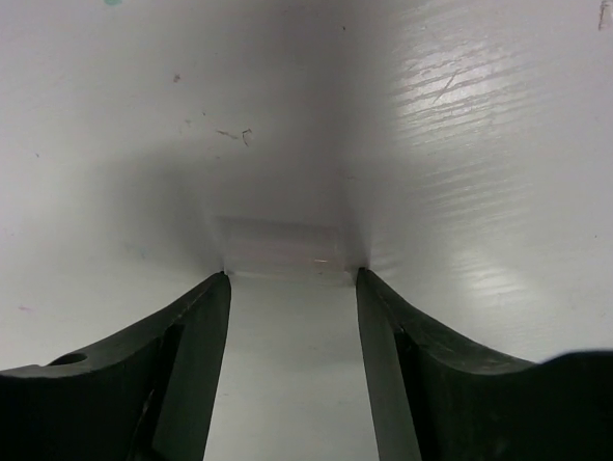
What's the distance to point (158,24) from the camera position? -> 9.6 centimeters
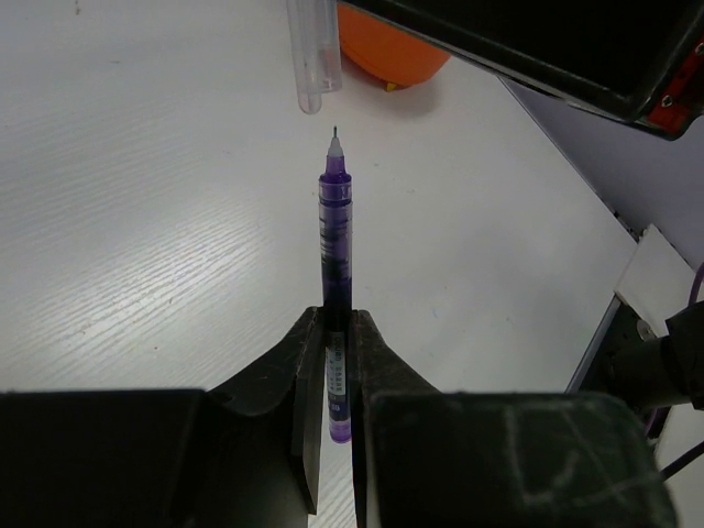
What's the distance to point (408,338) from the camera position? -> 34.6 centimeters
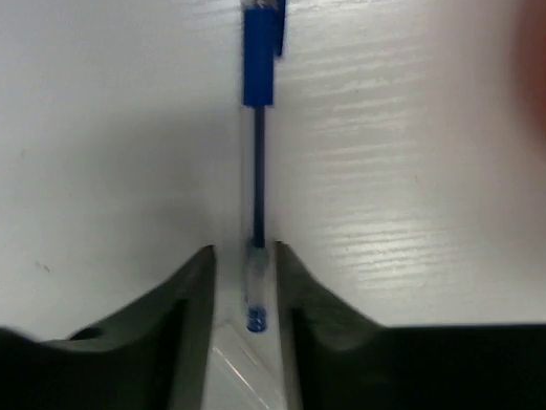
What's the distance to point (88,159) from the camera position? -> 14.3 centimeters
